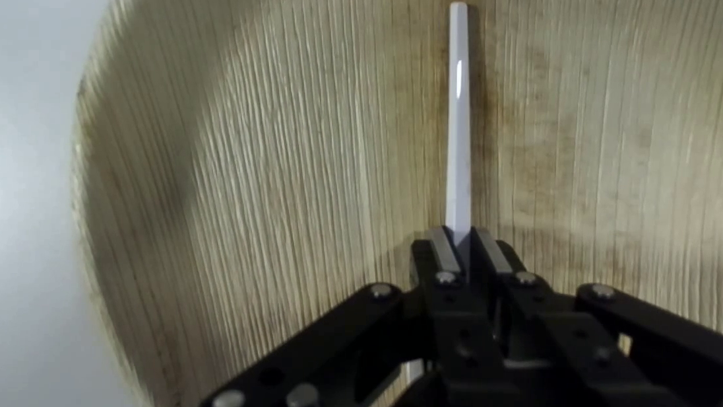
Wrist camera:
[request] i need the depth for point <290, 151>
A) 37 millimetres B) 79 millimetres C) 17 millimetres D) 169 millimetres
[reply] D
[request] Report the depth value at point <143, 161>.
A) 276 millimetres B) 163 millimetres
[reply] B
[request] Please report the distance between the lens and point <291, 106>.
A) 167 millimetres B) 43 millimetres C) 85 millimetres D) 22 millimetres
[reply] A
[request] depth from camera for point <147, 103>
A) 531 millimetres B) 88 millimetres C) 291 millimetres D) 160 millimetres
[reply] D
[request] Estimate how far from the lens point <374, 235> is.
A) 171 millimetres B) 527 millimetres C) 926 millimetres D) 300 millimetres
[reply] A
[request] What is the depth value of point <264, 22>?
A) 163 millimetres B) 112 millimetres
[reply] A
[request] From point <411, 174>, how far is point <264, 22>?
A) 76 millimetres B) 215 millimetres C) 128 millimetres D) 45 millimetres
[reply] A
